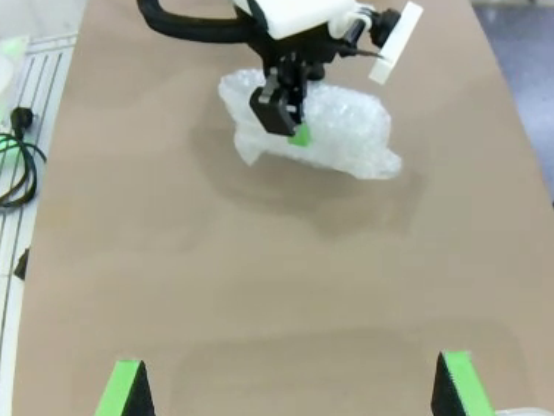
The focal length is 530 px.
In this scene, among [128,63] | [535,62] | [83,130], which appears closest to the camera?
[83,130]

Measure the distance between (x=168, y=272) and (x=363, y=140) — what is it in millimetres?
240

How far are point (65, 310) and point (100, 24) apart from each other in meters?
0.467

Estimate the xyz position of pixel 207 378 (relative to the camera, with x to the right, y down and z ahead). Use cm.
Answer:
(-6.5, 16.0, 48.6)

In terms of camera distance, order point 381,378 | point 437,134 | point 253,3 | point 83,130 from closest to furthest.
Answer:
1. point 253,3
2. point 381,378
3. point 437,134
4. point 83,130

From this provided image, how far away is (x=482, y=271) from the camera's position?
52.0 centimetres

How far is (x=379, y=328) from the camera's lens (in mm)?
499

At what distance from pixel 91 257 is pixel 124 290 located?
58 mm

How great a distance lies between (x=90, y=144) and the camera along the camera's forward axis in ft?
2.122

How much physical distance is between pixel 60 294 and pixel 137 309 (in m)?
0.092

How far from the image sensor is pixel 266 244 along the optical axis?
0.556 m

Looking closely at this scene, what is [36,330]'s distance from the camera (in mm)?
523

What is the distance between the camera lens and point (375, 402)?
46.3 centimetres

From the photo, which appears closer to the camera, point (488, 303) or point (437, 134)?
point (488, 303)

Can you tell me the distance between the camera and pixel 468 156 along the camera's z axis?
23.39 inches

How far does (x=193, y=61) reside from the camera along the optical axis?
70.9cm

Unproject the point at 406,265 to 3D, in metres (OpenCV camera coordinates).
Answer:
(0.131, 0.058, 0.531)

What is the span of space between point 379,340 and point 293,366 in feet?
0.282

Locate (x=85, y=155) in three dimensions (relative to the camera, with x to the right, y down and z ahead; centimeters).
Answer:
(-23.8, -6.7, 63.8)

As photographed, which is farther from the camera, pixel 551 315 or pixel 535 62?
pixel 535 62

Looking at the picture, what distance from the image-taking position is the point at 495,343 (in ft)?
1.573

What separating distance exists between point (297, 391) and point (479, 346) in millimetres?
180

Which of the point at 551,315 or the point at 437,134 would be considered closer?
the point at 551,315
